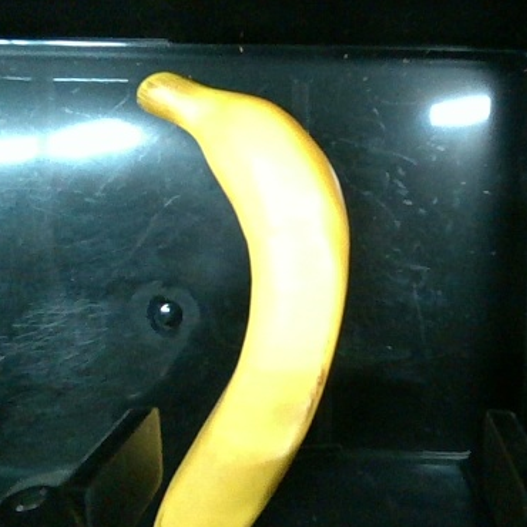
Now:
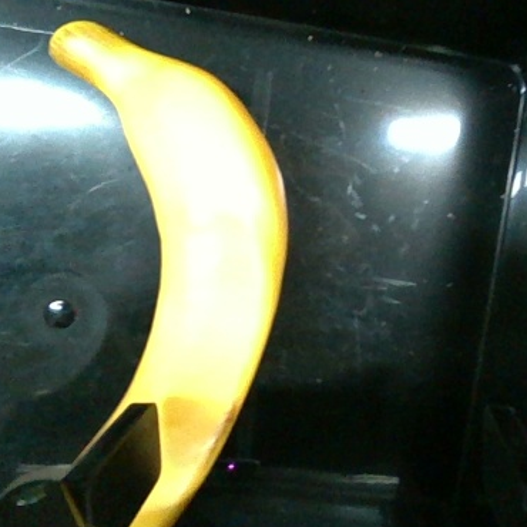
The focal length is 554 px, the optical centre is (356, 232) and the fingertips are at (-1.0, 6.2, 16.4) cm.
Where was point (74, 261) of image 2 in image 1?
[176, 269]
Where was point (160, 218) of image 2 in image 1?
[246, 225]
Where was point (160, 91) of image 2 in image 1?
[234, 124]
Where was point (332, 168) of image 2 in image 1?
[379, 165]
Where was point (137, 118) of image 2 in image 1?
[215, 147]
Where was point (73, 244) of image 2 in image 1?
[173, 256]
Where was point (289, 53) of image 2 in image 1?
[330, 72]
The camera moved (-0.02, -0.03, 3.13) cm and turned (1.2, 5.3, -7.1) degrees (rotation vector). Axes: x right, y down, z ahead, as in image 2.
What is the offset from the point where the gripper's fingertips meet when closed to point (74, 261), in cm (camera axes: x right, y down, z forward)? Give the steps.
In image 1: (176, 269)
Lens distortion: small
With the camera's turn undone = (176, 269) rotated by (-1.2, -5.3, 7.1) degrees = (113, 256)
Shift in x = 113 - 74 = 39 px
Pixels from centre = 113 - 356 = -243 px
Depth = (focal length · move right - pixels from centre · move ahead) / shift = (554 · (-0.02) - (-243) · 3.13) / 39 = (-11.08 - (-760.59)) / 39 = 749.51 / 39 = 19.2 cm
Right of the camera = (x - centre x) · depth / focal length = (74 - 356) · 19.2 / 554 = -9.8 cm
Down from the camera = (y - centre y) · depth / focal length = (261 - 232) · 19.2 / 554 = 1.0 cm
Offset = (right, down, depth) - fingertips = (-9.8, 1.0, 19.2) - (-1.0, 6.2, 16.4) = (-8.8, -5.2, 2.8) cm
Would closing now pinch that exact spot? no
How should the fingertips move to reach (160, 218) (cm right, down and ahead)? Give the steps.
In image 1: (246, 225)
Lens distortion: small
With the camera's turn undone = (246, 225) rotated by (-1.2, -5.3, 7.1) degrees = (193, 219)
Shift in x = 193 - 160 = 33 px
Pixels from centre = 193 - 356 = -163 px
Depth = (focal length · move right - pixels from centre · move ahead) / shift = (554 · (-0.02) - (-163) · 3.13) / 33 = (-11.08 - (-510.19)) / 33 = 499.11 / 33 = 15.1 cm
Right of the camera = (x - centre x) · depth / focal length = (160 - 356) · 15.1 / 554 = -5.3 cm
Down from the camera = (y - centre y) · depth / focal length = (218 - 232) · 15.1 / 554 = -0.4 cm
Offset = (right, down, depth) - fingertips = (-5.3, -0.4, 15.1) - (-1.0, 6.2, 16.4) = (-4.3, -6.6, -1.3) cm
Would closing now pinch that exact spot? no
